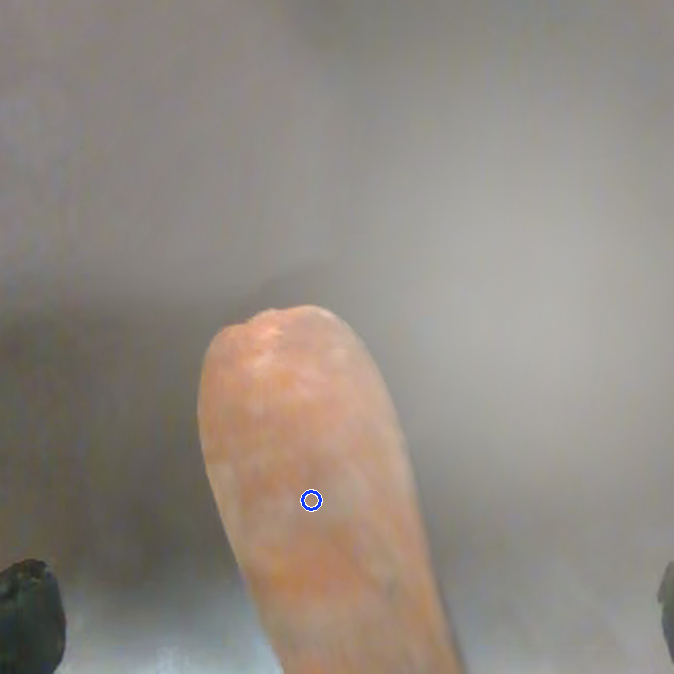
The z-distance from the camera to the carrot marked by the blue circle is 9.3 cm.
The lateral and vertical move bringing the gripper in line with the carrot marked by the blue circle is 0.6 cm left and 1.4 cm up.
